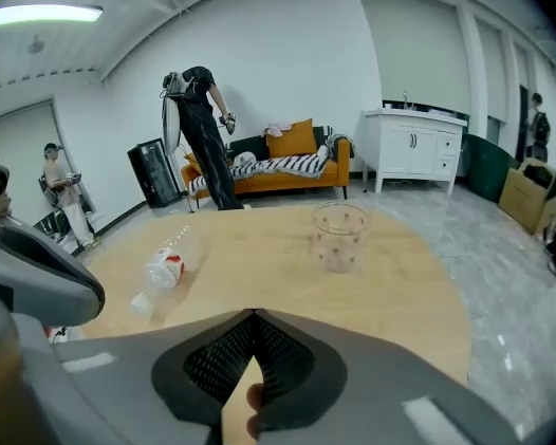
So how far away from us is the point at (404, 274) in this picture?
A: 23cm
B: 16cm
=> A: 23cm
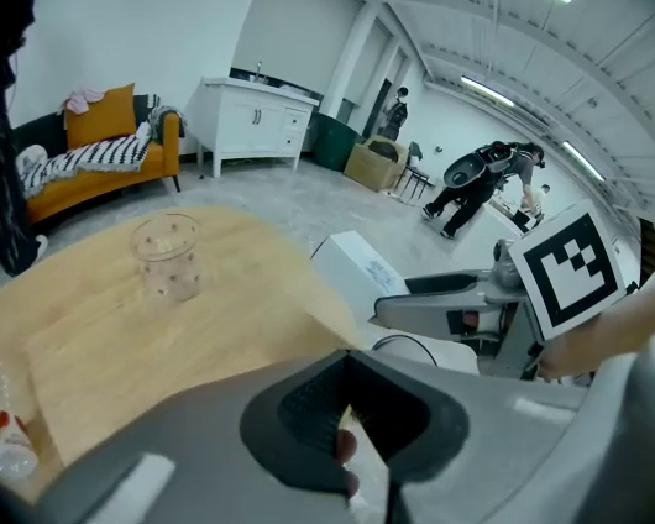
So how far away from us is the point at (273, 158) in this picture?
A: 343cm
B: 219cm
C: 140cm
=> B: 219cm
